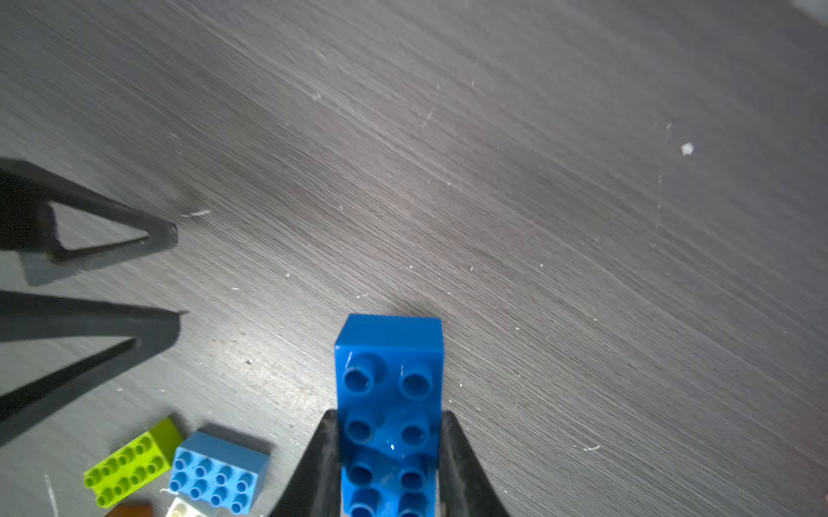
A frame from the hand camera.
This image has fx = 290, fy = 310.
[request] How far away along the pointing direction is the lime green brick seen at (139, 462) from the gripper fingertips in meters? A rough figure will do. Leave out the unit.
[reply] 0.07
[request] Say the move that gets the fingers lined up with the lime green brick seen at (139, 462). Give it in meters. A rough figure will do. Leave out the unit. Positive means right and up.
[reply] -0.20, -0.14
[request] Tell me the sideways distance I'd have to cover to line up with the blue brick seen at (389, 354). Give it in meters. A rough figure will do. Leave out the unit. Count right as positive.
[reply] -0.01
[request] Which way in the onboard image, up or down, gets the tool pointing at the blue brick seen at (389, 354)?
[reply] up
